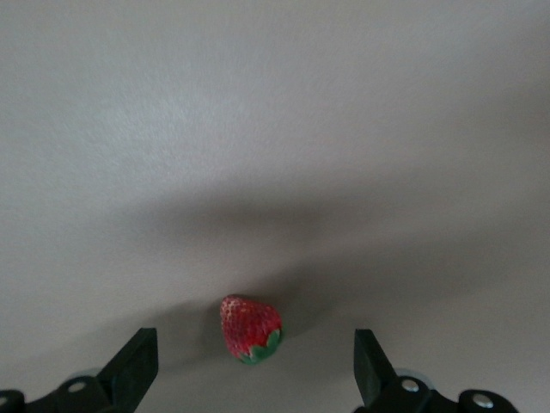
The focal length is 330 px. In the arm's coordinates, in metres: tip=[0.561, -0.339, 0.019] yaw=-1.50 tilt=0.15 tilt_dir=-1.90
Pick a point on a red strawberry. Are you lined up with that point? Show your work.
Red strawberry: at (251, 323)
Spot straight below the gripper: (256, 336)
Offset right in the image ~ -0.003 m
Offset up in the image ~ 0.006 m
Image right, in the arm's axes = (cos(yaw), sin(yaw)) = (cos(-1.50), sin(-1.50)) = (0.071, -0.997)
Image up, in the arm's axes = (-sin(yaw), cos(yaw)) = (0.997, 0.071)
Move = offset right * image right + offset up * image up = -0.003 * (0.071, -0.997) + 0.006 * (0.997, 0.071) = (0.006, 0.003) m
Goal = tip + move = (0.561, -0.339) + (0.006, 0.003) = (0.567, -0.336) m
Length of the move = sqrt(0.006**2 + 0.003**2) = 0.007 m
Lined up (within 0.02 m)? 0.007 < 0.02, so yes
